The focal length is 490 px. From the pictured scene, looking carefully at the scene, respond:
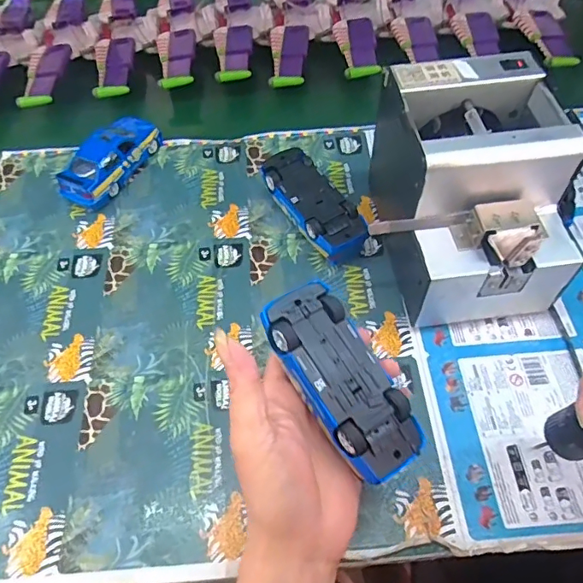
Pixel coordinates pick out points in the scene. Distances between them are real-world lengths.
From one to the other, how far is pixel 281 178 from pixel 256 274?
10.0cm

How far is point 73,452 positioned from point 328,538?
221 millimetres

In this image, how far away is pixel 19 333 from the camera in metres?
0.45

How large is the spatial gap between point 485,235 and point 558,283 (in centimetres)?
9.5

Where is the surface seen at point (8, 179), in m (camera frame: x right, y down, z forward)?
(-0.320, -0.127, 0.559)

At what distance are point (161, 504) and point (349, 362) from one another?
0.599 ft

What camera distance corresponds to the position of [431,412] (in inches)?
15.75

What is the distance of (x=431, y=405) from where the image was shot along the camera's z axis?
0.40m

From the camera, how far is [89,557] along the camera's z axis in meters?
0.35

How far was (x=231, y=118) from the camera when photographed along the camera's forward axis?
674mm

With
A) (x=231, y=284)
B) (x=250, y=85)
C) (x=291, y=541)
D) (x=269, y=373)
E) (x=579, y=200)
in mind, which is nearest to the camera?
(x=291, y=541)

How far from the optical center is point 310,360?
0.31 m

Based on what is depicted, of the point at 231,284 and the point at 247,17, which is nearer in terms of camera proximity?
the point at 231,284

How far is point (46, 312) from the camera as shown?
1.516 ft

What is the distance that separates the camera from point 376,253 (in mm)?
492

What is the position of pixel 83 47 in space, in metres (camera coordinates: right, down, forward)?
(-0.283, -0.332, 0.672)

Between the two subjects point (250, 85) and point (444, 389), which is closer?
point (444, 389)

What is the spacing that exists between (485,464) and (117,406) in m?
0.30

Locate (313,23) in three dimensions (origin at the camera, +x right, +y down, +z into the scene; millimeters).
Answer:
(30, -369, 680)

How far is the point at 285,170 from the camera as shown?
494 millimetres

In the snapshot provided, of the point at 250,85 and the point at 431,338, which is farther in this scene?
the point at 250,85

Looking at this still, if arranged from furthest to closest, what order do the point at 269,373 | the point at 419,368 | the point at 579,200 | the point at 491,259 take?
the point at 579,200 > the point at 419,368 > the point at 491,259 > the point at 269,373

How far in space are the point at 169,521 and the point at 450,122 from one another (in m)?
0.40
